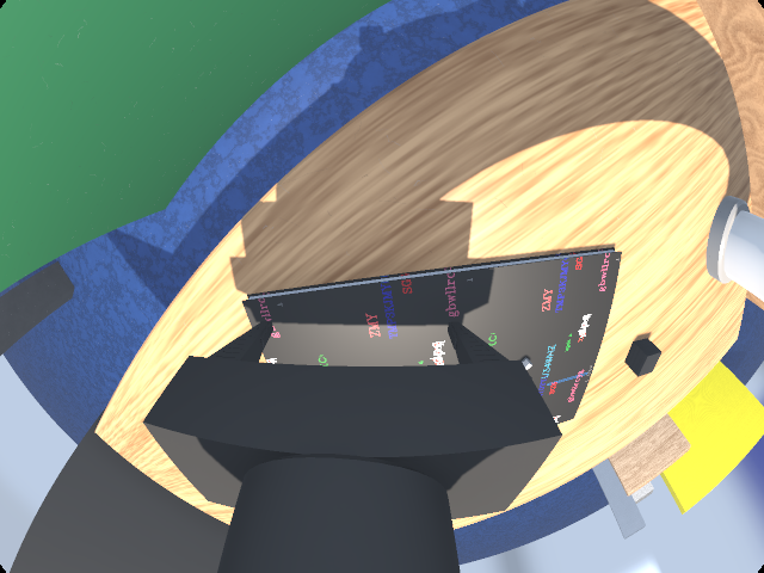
what correction lines the end effector up with the book? horizontal and vertical
Answer in a sentence.
The lateral and vertical move bringing the gripper in line with the book is 7 cm right and 1 cm up.
what's the in-plane offset to the block from the tool tip's line
Answer in a sentence.
For the TCP to aim directly at the block, the required in-plane correction is 24 cm right and 4 cm down.
Gripper-to-spot at <480, 100> alignment offset, please. Answer in a sentence.
Lining the jaws up with the spot at <480, 100> requires a translation of 6 cm right and 12 cm up.
Can you see if the spot at <322, 363> is left of the fingertips?
Yes.
How much farther forward along the gripper's axis is the spot at <322, 363> than the fingertips? Answer in a sentence.
In the gripper's forward direction, the gap from the tips to the spot at <322, 363> measures 1 cm.
I'm trying to aim at the spot at <657, 116> — tell me the sideways and up/down shift. Answer in a sentence.
In the plane at right angles to the fingers, the tool must move to align with the spot at <657, 116> by 21 cm right and 15 cm up.
The book — depth? Answer in a sentence.
The camera's distance to the book comes out to 16 cm.
What is the depth gap between the gripper fingertips and the spot at <480, 100>, along the approach direction only? Answer in a sentence.
Looking down the gripper's axis, the fingertips are behind the spot at <480, 100> by 2 cm.
